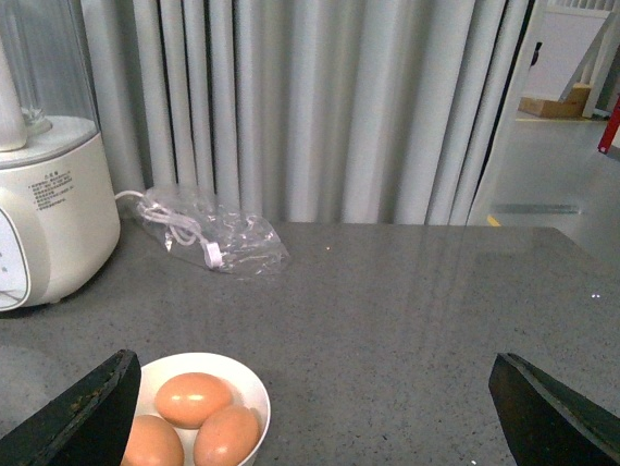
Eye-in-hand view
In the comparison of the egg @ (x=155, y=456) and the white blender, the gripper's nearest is the egg.
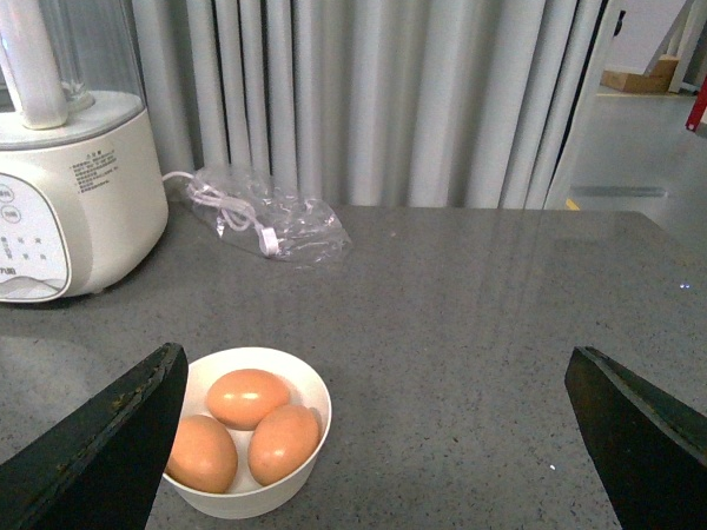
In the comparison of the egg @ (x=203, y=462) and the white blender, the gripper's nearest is the egg.
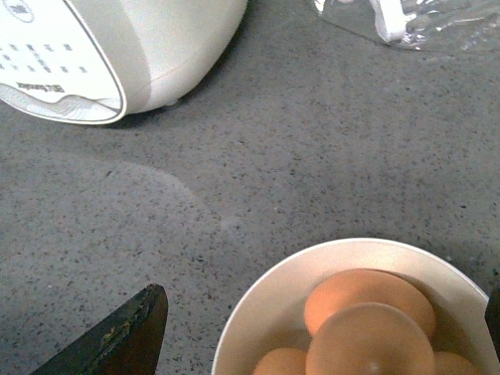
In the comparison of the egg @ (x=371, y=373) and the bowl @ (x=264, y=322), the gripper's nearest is the egg.
